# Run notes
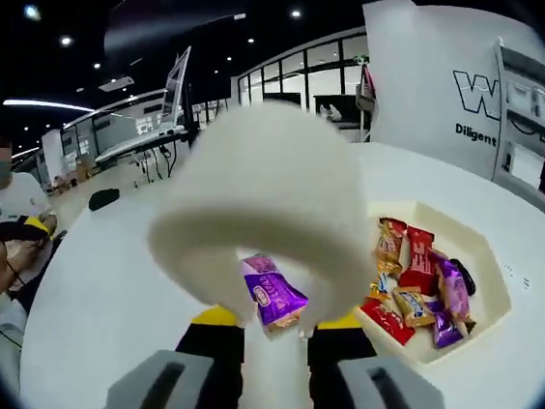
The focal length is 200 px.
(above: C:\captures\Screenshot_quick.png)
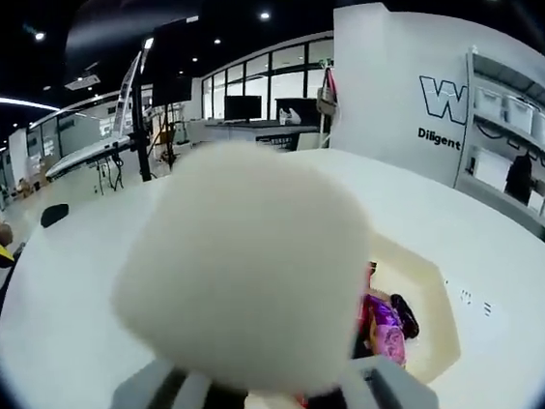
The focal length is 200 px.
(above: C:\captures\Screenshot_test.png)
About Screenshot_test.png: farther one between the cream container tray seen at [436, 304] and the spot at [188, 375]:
The cream container tray seen at [436, 304].
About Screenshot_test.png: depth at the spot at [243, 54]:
379 cm.
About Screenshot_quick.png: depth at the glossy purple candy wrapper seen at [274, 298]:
14 cm.
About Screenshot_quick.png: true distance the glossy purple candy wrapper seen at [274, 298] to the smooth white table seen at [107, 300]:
18 cm.
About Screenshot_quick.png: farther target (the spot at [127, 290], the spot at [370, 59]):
The spot at [370, 59].
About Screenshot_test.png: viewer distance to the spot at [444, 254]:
22 cm.
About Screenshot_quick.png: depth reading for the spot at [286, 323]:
13 cm.
